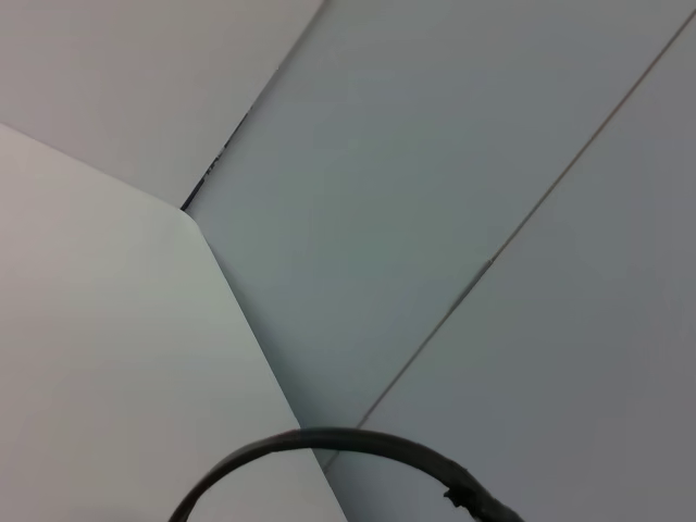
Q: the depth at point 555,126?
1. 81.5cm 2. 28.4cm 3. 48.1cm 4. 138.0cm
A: 3
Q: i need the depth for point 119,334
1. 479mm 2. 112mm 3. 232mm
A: 1
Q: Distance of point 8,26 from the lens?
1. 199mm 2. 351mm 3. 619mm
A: 3
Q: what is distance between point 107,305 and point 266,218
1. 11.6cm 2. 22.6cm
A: 2
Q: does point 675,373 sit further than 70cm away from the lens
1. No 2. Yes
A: 1
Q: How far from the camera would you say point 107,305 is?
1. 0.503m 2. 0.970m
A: 1
